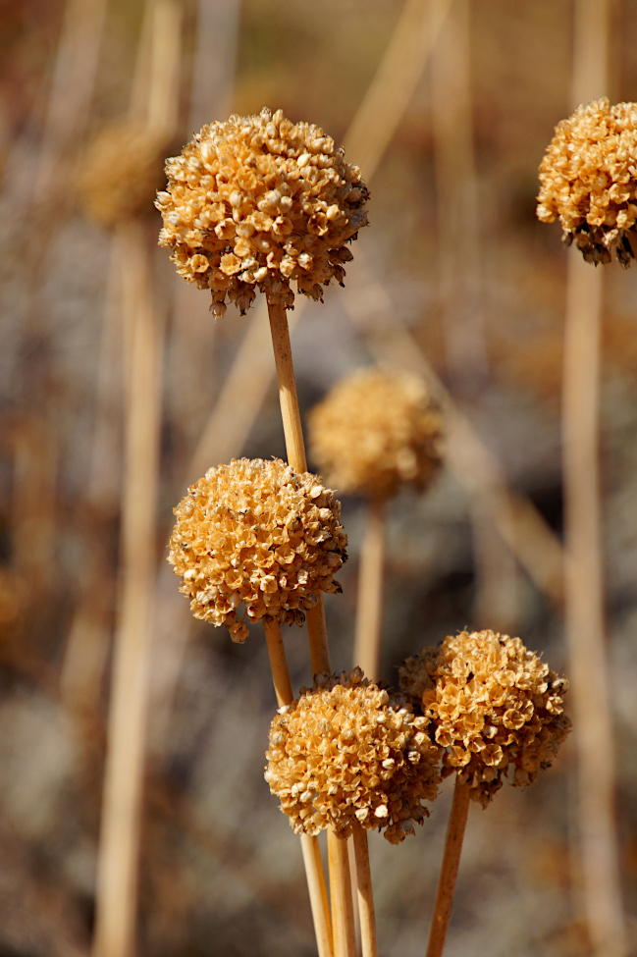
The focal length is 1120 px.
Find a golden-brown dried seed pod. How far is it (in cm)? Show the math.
Location: (260, 209)
Edge pixels: (164, 223), (366, 195)
Span in pixels = sqrt((366 - 164)^2 + (223 - 195)^2) = 204 px
True span ≈ 2.5 cm
Depth = focal length * true span / span in pixels = 1120 * 2.5 / 204 = 13.7 cm
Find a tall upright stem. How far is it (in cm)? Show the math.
Location: (297, 461)
Edge pixels: (277, 302), (324, 670)
Span in pixels = sqrt((324 - 277)^2 + (670 - 302)^2) = 371 px
True span ≈ 4.6 cm
Depth = focal length * true span / span in pixels = 1120 * 4.6 / 371 = 13.9 cm
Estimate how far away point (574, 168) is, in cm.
14.1
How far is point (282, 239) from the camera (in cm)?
13.4
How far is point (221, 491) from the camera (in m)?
0.140
